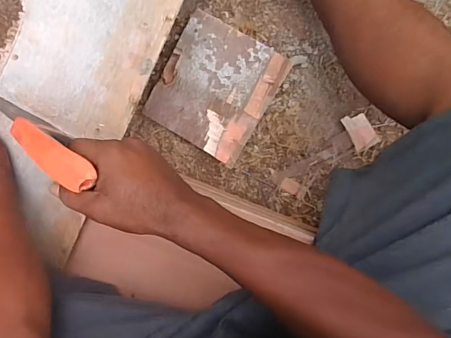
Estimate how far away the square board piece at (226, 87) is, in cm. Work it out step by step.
Edge pixels: (245, 34), (186, 140)
True span ≈ 19.9 cm
Apparent span = √((245 - 186)² + (140 - 34)²) = 121 px
Focal length ≈ 400 px
Depth = focal length × true span / apparent span = 400 × 19.9 / 121 = 65.8 cm
